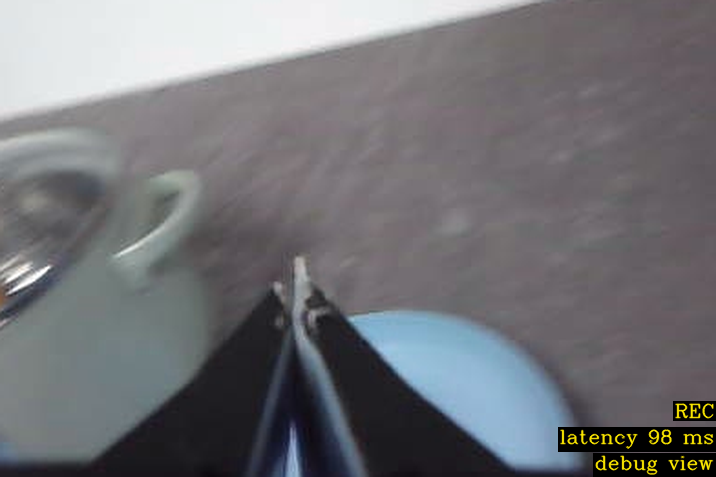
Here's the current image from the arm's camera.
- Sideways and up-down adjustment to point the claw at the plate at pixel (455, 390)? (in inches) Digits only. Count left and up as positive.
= [-3.1, -7.3]
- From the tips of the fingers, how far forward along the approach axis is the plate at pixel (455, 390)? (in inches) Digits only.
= 8.6
